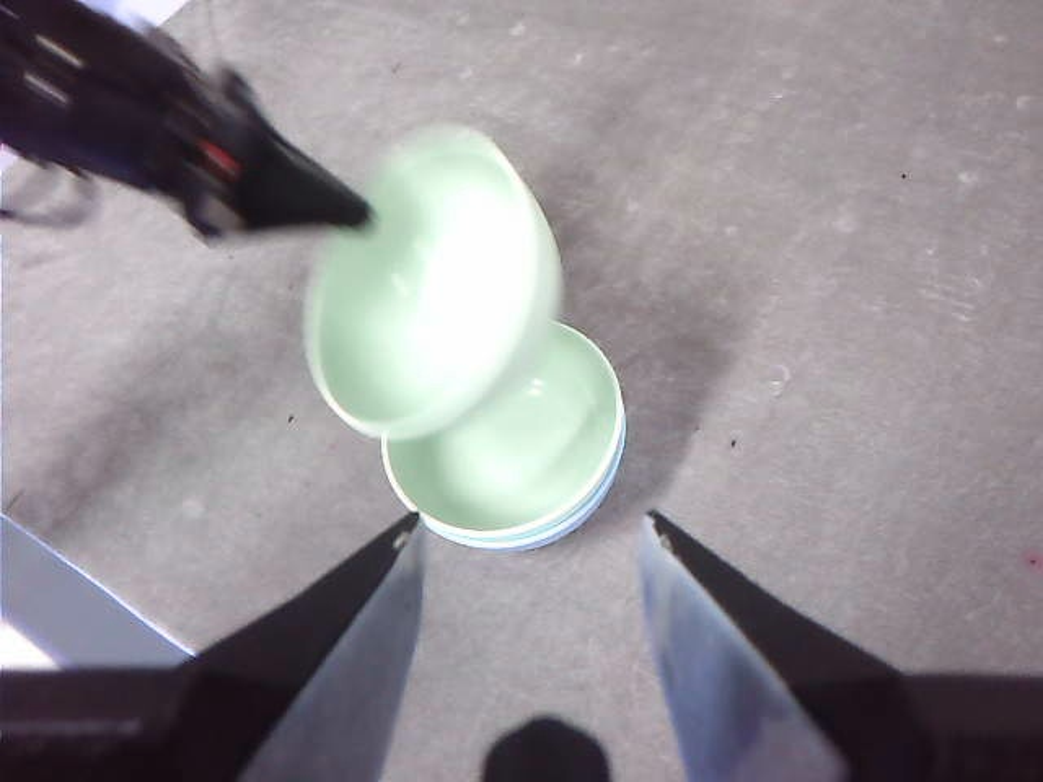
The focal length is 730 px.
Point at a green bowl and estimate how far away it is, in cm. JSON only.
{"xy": [432, 302], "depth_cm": 38.4}
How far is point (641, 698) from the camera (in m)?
0.38
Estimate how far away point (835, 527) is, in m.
0.40
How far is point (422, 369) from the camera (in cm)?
37.3
